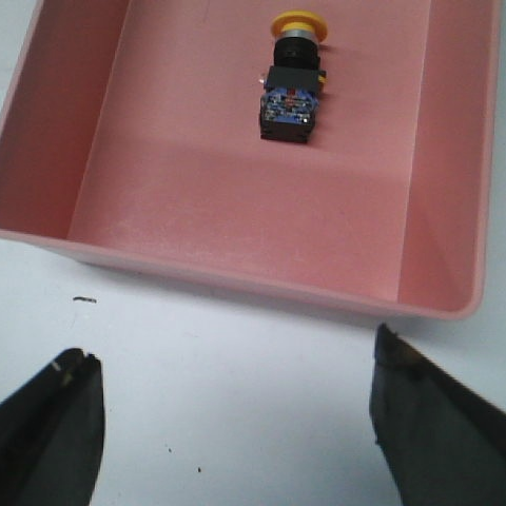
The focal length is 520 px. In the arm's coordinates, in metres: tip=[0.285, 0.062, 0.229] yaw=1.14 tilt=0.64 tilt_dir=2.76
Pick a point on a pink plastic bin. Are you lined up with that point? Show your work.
Pink plastic bin: at (129, 162)
Spot straight below the gripper: (248, 389)
Gap right in the picture ≈ -0.077 m
Gap up in the picture ≈ 0.152 m
Picture right, in the arm's axes = (cos(yaw), sin(yaw)) = (cos(1.14), sin(1.14)) = (0.418, 0.909)
Picture up, in the arm's axes = (-sin(yaw), cos(yaw)) = (-0.909, 0.418)
Move = gap right * picture right + gap up * picture up = -0.077 * (0.418, 0.909) + 0.152 * (-0.909, 0.418) = (-0.170, -0.006) m
Goal = tip + move = (0.285, 0.062) + (-0.170, -0.006) = (0.115, 0.056) m
Distance to move = sqrt((-0.170)^2 + (-0.006)^2) = 0.170 m
Lined up (within 0.02 m)? 0.170 >= 0.02, so no
